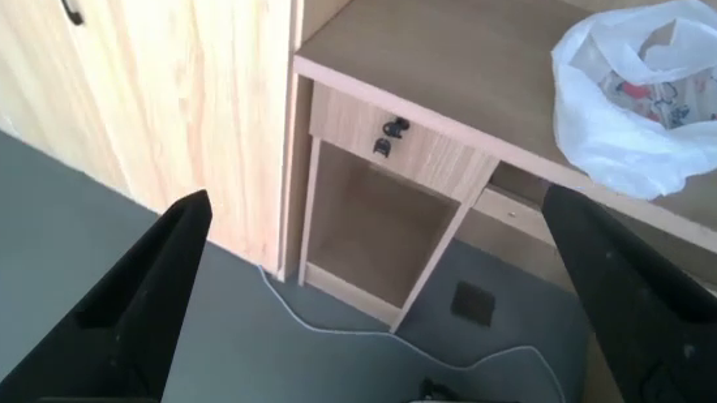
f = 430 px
The spot at pixel (262, 243) appears at a camera distance of 39.1 inches.
Along the optical axis, the spot at pixel (301, 359) is offset behind the spot at pixel (370, 158) by 13.4 inches.
The spot at pixel (141, 115) and the spot at pixel (370, 158) sit about 19.7 inches from each other.
Measured point to point, the spot at pixel (301, 359) and the spot at pixel (115, 56) are 30.1 inches apart.
The photo places the spot at pixel (460, 28) at a depth of 28.6 inches.
The spot at pixel (141, 115) is at a depth of 33.6 inches.
From the lens, the spot at pixel (26, 281) is about 39.9 inches away.
The spot at pixel (115, 56) has a depth from the camera of 30.2 inches.
